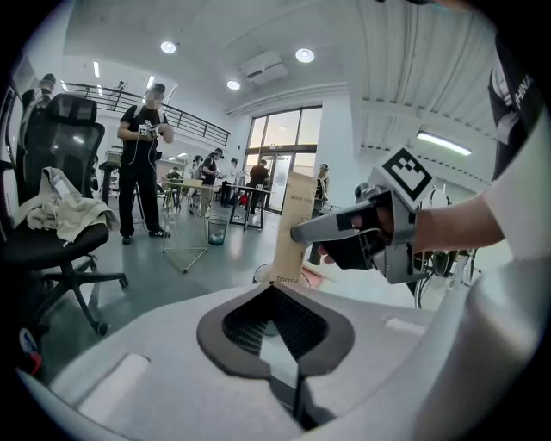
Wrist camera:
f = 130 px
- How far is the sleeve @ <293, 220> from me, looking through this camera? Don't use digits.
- Seventeen centimetres
